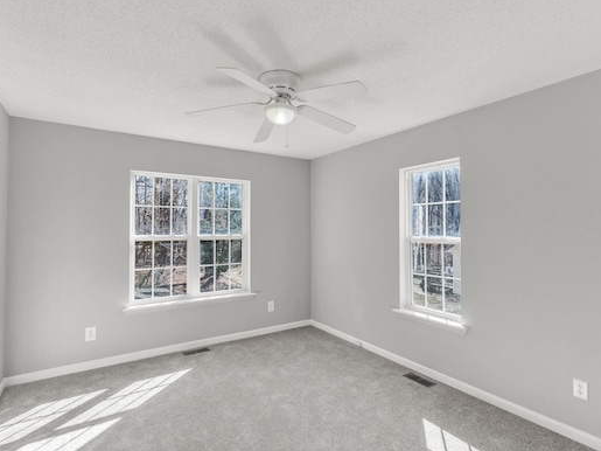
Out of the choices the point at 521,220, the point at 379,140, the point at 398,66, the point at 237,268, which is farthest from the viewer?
the point at 237,268

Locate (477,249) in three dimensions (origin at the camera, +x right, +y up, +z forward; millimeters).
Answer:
(1512, -204, 2927)

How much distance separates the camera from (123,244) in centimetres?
378

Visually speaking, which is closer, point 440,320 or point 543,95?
point 543,95

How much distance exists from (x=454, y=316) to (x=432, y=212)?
3.33ft

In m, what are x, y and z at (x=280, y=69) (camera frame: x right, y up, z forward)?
(-0.12, 0.99, 2.21)

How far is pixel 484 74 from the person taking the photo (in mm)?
2305

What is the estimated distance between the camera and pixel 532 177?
255 centimetres

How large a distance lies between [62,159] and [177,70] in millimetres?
1969

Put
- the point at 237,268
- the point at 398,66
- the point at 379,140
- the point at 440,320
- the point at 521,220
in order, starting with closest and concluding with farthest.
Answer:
the point at 398,66 → the point at 521,220 → the point at 440,320 → the point at 379,140 → the point at 237,268

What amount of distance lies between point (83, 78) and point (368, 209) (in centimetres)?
295

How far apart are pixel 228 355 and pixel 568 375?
3.10 metres

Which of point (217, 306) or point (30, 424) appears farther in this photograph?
point (217, 306)

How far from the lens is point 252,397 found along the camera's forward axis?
9.66 ft

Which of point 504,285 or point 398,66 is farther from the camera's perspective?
point 504,285

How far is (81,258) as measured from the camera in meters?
3.57

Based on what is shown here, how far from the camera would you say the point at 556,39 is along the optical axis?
73.6 inches

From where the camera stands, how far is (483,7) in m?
1.62

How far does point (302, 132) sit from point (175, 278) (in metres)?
2.26

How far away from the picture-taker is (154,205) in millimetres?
4052

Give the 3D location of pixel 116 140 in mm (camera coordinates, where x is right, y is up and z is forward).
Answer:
(-1945, 894, 3730)

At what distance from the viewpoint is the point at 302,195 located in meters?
5.06

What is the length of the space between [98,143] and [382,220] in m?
3.12
